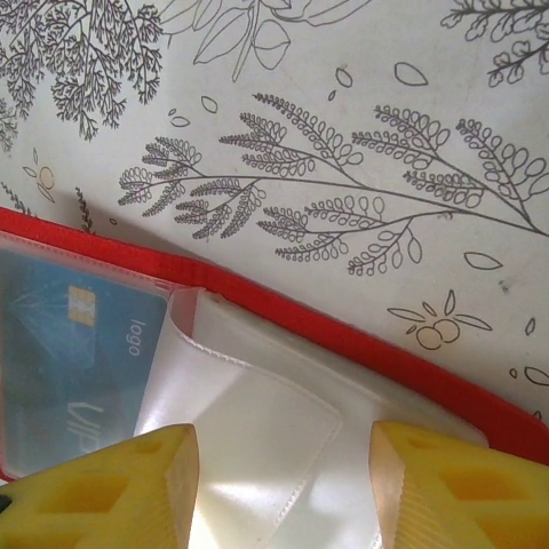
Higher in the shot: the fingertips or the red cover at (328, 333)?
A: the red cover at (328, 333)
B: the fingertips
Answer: A
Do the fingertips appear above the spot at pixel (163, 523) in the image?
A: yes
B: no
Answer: A
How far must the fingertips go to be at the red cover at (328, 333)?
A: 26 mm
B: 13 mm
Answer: A
